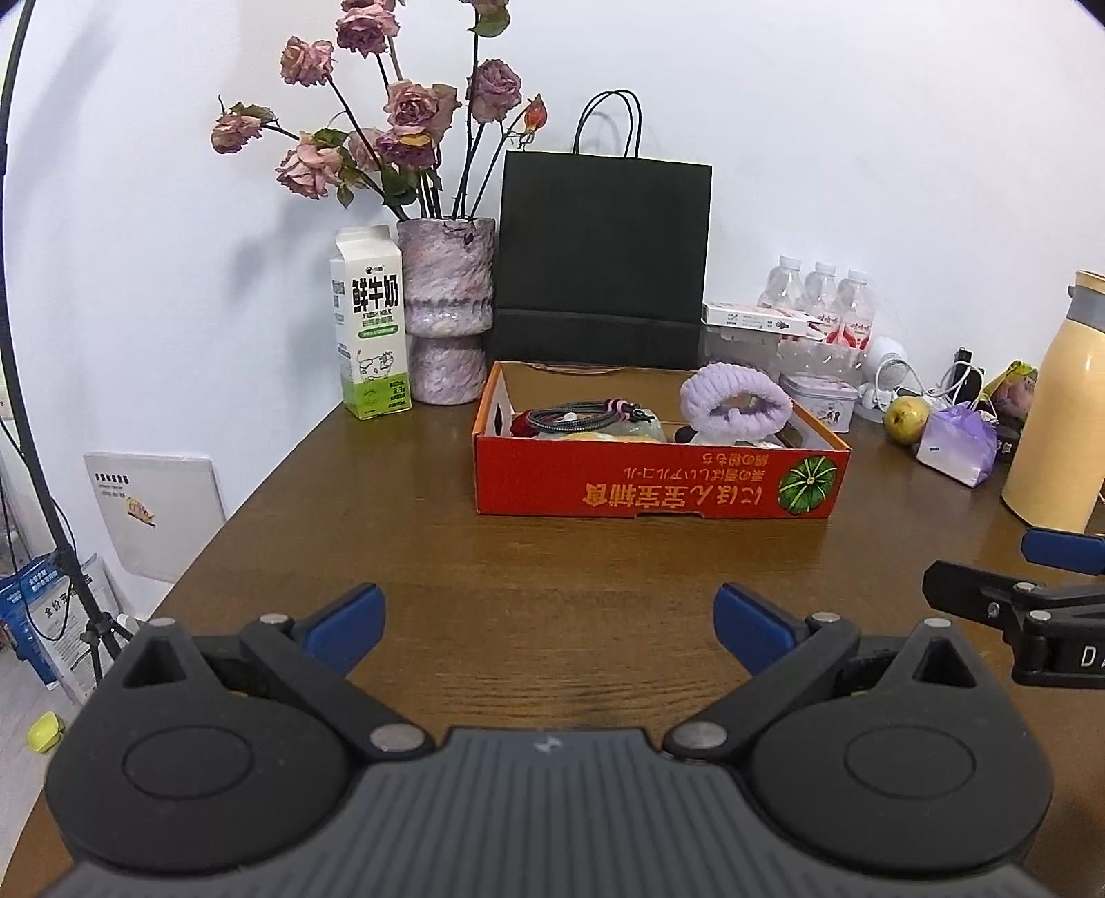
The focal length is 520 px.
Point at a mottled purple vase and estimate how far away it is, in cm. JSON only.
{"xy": [447, 257], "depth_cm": 57.0}
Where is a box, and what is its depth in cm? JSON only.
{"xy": [558, 478], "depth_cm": 40.8}
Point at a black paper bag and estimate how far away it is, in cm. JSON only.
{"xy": [600, 269], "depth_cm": 59.2}
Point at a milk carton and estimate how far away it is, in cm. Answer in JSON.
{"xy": [366, 275], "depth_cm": 54.5}
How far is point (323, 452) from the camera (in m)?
0.52
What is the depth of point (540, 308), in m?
0.61
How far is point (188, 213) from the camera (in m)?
0.63
